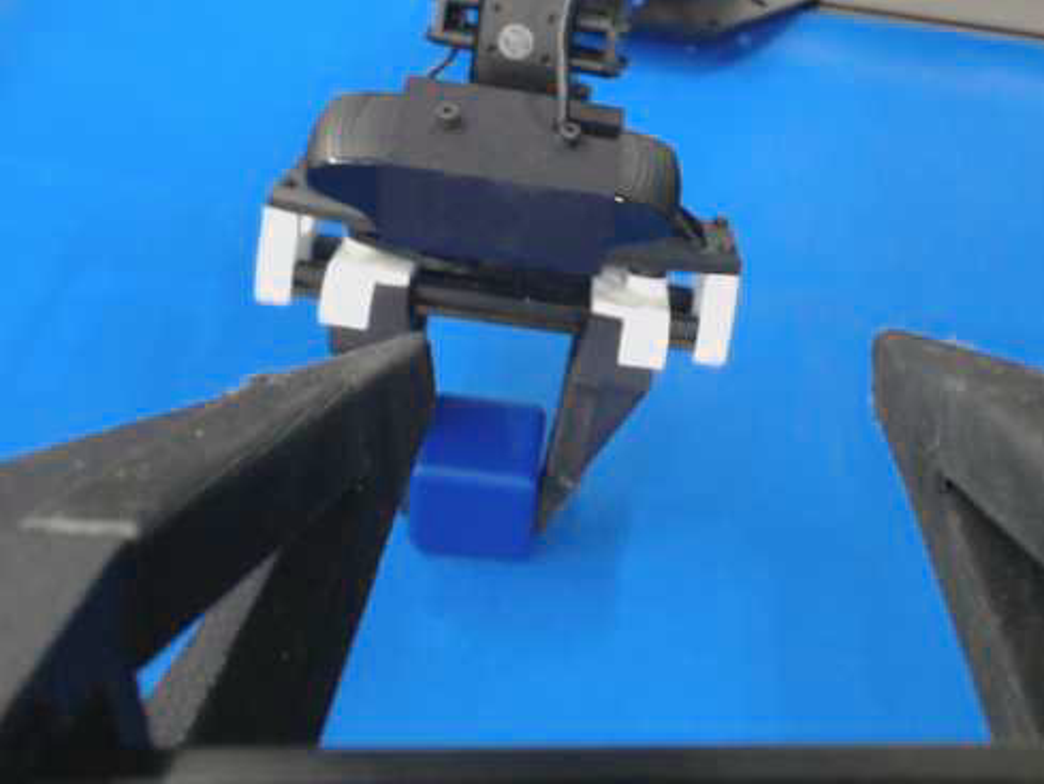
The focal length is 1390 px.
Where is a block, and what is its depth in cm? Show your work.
Pixel: (475, 479)
Edge pixels: (470, 555), (483, 400)
Size in pixels = √((483 - 470)² + (555 - 400)²) = 156 px
Actual size ≈ 5.2 cm
Depth = focal length × actual size / size in pixels = 1390 × 5.2 / 156 = 46.3 cm
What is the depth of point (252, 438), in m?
0.11
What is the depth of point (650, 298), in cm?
39.4
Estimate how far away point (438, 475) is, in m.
0.43
